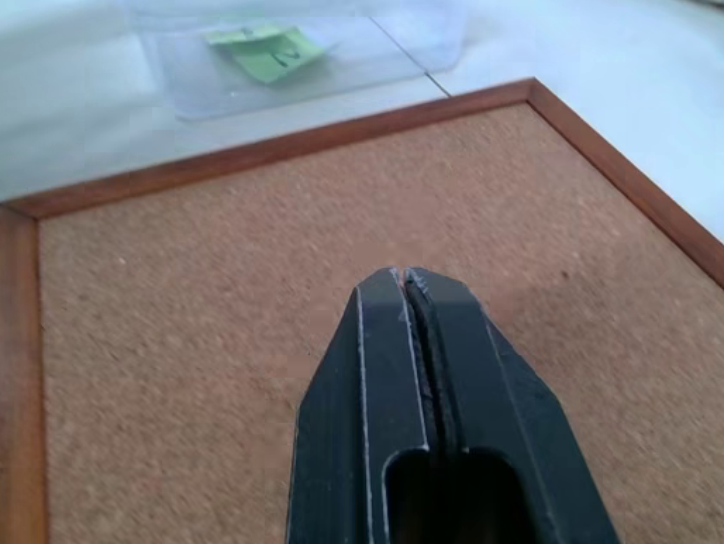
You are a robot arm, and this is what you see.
**How distant is the spot at pixel (x=469, y=89) from the corkboard @ (x=186, y=348)?**
approximately 23.2 centimeters

**The corkboard @ (x=186, y=348) is how far from the camera?**
approximately 20.7 centimeters

**If I'm looking through this camera, how far away is the spot at pixel (x=593, y=292)?**
approximately 22.9 centimeters

**Tell me the distance from the viewpoint to the spot at pixel (x=169, y=250).**
approximately 24.0 centimeters

**Please identify which of the spot at pixel (x=572, y=154) and the spot at pixel (x=288, y=23) is nearest the camera.**
the spot at pixel (x=572, y=154)

